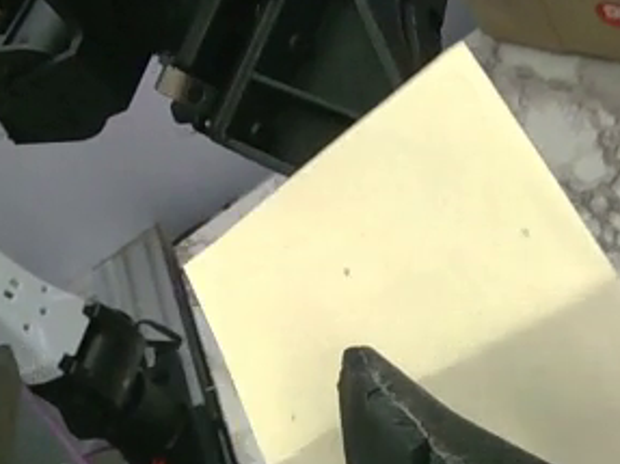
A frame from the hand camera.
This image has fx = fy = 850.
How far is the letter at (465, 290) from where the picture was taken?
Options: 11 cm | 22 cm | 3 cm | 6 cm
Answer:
22 cm
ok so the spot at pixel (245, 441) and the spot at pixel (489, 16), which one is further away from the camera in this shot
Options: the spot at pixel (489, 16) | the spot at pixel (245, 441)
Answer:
the spot at pixel (489, 16)
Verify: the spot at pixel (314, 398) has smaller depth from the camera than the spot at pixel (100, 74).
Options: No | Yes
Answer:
Yes
